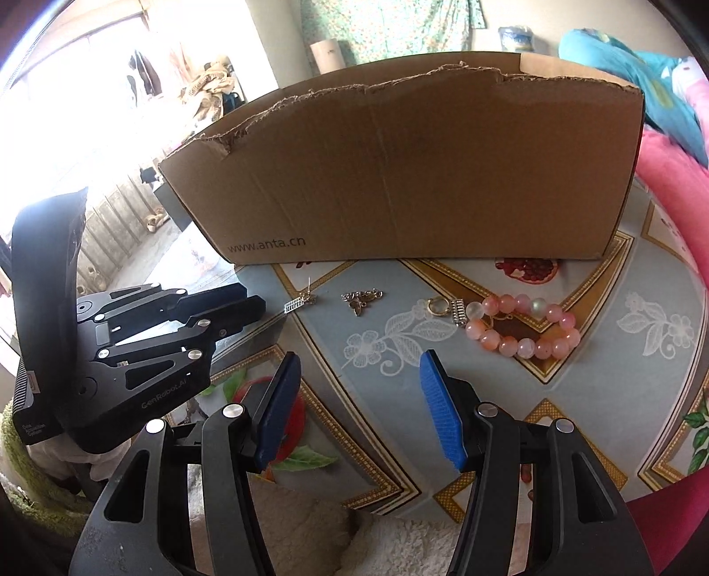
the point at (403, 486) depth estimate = 9.4 cm.
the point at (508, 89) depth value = 7.1 cm.
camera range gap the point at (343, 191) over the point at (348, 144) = 2.4 cm.
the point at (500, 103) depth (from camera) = 7.8 cm.
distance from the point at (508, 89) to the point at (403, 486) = 16.7 cm.
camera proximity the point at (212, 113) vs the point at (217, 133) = The point at (217, 133).
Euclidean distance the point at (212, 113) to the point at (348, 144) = 206.5 cm.
